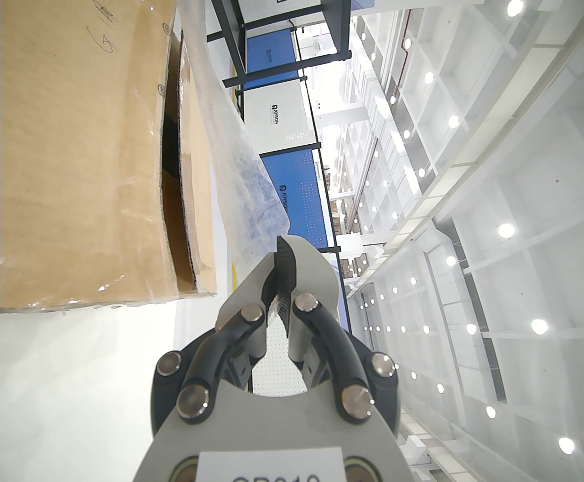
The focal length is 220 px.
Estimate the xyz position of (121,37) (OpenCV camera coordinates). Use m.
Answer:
(-0.107, -0.138, 0.132)

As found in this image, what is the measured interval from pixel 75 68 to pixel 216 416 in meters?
0.173

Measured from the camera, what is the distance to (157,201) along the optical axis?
0.145 m

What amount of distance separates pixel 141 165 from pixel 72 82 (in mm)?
52

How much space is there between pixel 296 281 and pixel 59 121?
0.135 meters

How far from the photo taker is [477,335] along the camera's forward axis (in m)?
3.697

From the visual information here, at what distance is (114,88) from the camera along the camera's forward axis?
125mm

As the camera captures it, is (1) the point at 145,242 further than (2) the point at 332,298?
Yes

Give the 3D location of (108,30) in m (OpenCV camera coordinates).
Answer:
(-0.110, -0.135, 0.123)

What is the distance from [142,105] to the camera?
0.143 meters

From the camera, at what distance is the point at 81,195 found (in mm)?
103

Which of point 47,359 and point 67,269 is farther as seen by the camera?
point 47,359

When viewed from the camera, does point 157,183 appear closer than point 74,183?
No

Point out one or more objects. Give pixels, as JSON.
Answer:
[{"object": "clear tape", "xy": [227, 136]}]

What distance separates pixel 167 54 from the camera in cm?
17.0

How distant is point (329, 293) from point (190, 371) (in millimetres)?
59

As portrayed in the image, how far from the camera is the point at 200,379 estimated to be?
0.062m

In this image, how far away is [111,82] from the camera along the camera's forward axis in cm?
12.3
